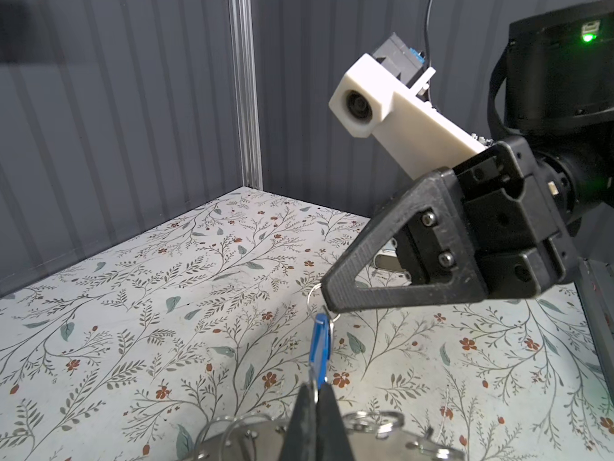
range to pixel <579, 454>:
26 cm
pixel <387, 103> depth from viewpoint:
17 cm
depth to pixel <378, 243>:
15 cm
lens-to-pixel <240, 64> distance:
72 cm
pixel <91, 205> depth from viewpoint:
53 cm
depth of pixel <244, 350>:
35 cm
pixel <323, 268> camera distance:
49 cm
